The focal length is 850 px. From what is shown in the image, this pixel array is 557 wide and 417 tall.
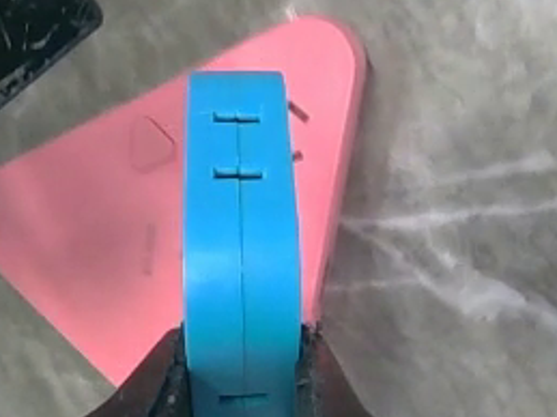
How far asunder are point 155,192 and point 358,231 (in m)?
0.067

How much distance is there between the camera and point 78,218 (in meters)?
0.260

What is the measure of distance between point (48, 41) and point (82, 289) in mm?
124

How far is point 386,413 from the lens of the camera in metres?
0.281

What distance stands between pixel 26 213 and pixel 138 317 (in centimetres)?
4.7

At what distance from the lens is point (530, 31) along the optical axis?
24.9cm

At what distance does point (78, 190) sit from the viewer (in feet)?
0.849

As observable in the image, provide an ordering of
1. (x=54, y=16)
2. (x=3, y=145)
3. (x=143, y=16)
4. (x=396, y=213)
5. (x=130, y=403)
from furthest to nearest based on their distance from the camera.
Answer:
(x=3, y=145)
(x=143, y=16)
(x=396, y=213)
(x=54, y=16)
(x=130, y=403)

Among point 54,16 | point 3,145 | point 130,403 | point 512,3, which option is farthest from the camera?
point 3,145

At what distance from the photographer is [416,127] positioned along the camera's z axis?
0.867 ft

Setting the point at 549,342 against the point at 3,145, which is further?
the point at 3,145

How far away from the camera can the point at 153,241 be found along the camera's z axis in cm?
25.7

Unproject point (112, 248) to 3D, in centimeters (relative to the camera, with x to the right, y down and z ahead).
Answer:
(-5.1, 1.2, 26.0)

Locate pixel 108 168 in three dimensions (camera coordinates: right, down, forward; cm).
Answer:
(-5.1, -1.2, 25.6)

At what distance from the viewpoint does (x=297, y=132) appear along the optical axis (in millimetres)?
244

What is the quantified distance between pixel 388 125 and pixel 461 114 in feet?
0.075

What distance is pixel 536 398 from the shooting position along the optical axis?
0.862ft

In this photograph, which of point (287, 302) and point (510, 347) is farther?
point (510, 347)

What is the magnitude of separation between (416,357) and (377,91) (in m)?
0.087

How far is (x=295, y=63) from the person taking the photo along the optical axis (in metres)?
0.240

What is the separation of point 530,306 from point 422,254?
3.6 centimetres

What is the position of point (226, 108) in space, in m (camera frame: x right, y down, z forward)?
(-0.008, -0.016, 0.134)
